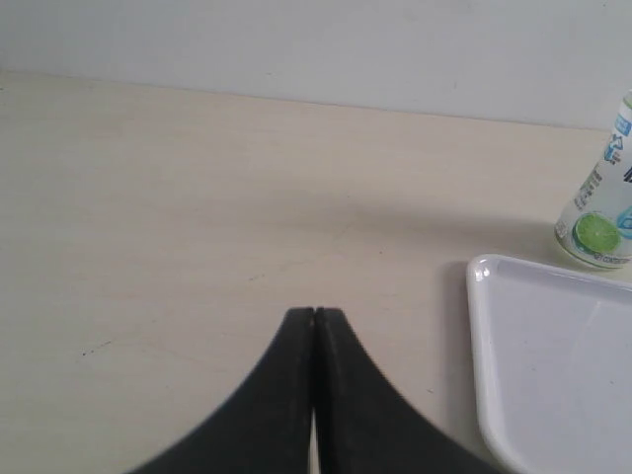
Is it the tray or the surface at 529,274 that's farther from the camera? If it isn't there, say "null".
Answer: The surface at 529,274
At which pixel can you see the bottle, and how far away, in mm? If it isn't there, say "null".
Answer: 599,211, 406 millimeters
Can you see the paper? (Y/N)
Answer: N
What's the z-distance of the surface at 586,360 from the camera? In mm, please.
Answer: 342 millimeters
